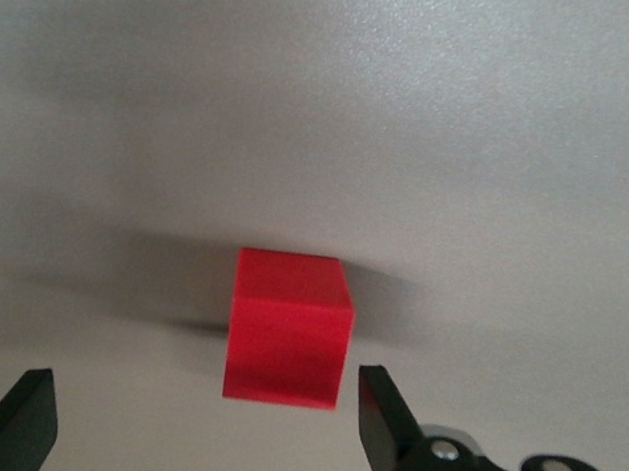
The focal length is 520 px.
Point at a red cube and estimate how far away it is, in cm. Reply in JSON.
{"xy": [293, 309], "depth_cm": 14.3}
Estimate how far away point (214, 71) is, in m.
0.155
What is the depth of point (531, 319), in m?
0.175
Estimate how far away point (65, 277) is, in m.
0.180
